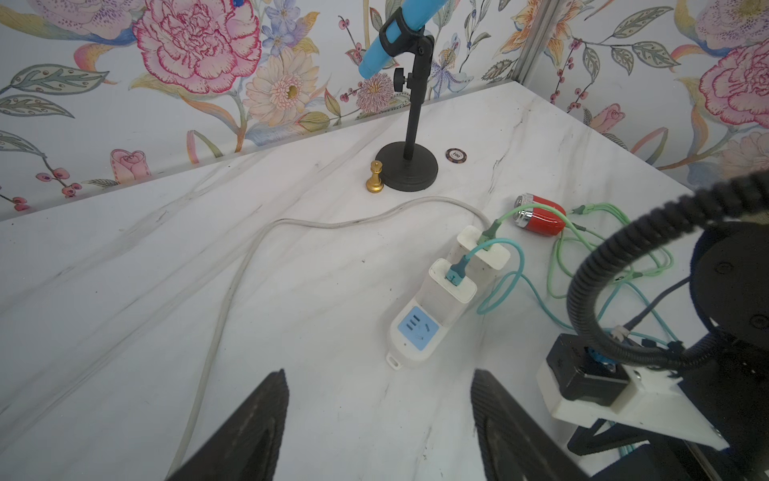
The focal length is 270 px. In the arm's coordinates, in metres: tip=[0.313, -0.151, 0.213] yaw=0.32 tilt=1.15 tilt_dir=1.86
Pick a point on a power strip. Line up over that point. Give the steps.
Power strip: at (416, 332)
Going straight down, the gripper lands at: (365, 438)
Error right in the image ≈ 0.049 m
Error up in the image ≈ 0.084 m
Image right, in the arm's axes = (cos(yaw), sin(yaw)) = (cos(0.32), sin(0.32)) = (0.949, 0.315)
Image up, in the arm's axes = (-sin(yaw), cos(yaw)) = (-0.315, 0.949)
Move = error right * image right + error up * image up = 0.049 * (0.949, 0.315) + 0.084 * (-0.315, 0.949) = (0.020, 0.095) m
New position = tip + move = (0.313, -0.151) + (0.020, 0.095) = (0.333, -0.056) m
Distance to move = sqrt(0.020^2 + 0.095^2) = 0.097 m
Lined up before moving (within 0.02 m)? 0.097 >= 0.02, so no
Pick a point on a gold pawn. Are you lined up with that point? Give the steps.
Gold pawn: at (375, 178)
Going straight down, the gripper lands at: (365, 438)
Error right in the image ≈ 0.003 m
Error up in the image ≈ 0.316 m
Image right, in the arm's axes = (cos(yaw), sin(yaw)) = (cos(0.32), sin(0.32)) = (0.949, 0.315)
Image up, in the arm's axes = (-sin(yaw), cos(yaw)) = (-0.315, 0.949)
Move = error right * image right + error up * image up = 0.003 * (0.949, 0.315) + 0.316 * (-0.315, 0.949) = (-0.097, 0.301) m
New position = tip + move = (0.313, -0.151) + (-0.097, 0.301) = (0.216, 0.150) m
Distance to move = sqrt((-0.097)^2 + 0.301^2) = 0.316 m
Lined up (within 0.02 m)? 0.316 >= 0.02, so no
